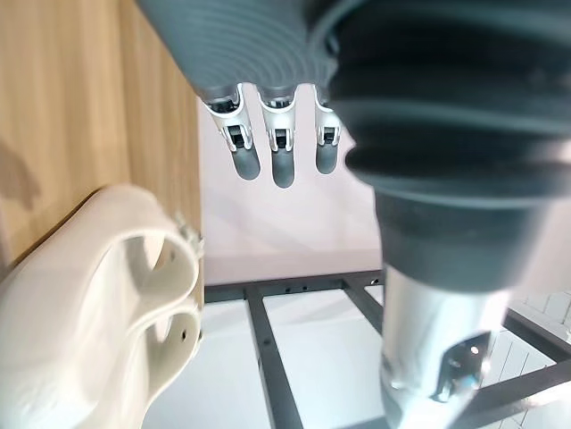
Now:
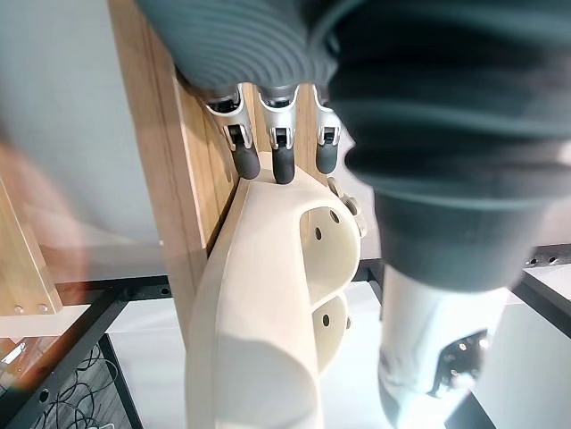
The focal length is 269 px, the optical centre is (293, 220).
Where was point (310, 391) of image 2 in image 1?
[52, 357]
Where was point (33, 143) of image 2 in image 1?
out of view
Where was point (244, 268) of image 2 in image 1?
[32, 280]
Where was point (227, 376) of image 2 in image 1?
out of view
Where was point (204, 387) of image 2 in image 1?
out of view
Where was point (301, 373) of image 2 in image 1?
[48, 346]
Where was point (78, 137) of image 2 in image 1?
out of view
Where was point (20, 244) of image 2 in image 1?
out of view
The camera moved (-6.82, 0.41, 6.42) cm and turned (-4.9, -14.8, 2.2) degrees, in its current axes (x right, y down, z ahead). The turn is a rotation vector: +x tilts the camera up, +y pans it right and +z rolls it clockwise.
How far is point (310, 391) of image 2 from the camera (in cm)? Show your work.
Same point in image 1: (52, 357)
Lens distortion: small
With the camera's turn undone = (52, 357) rotated by (4.9, 14.8, -2.2) degrees = (165, 316)
Shift in x = 165 - 310 = -145 px
Pixels from centre = 165 - 293 = -128 px
Depth = (focal length * move right - pixels from centre * move ahead) / shift = (269 * (-6.82) - (-128) * 6.42) / (-145) = (-1834.58 - (-821.76)) / (-145) = -1012.82 / (-145) = 7.0 cm
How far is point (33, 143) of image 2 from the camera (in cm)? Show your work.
Same point in image 1: out of view, so can't triangulate
Depth: about 24.3 cm
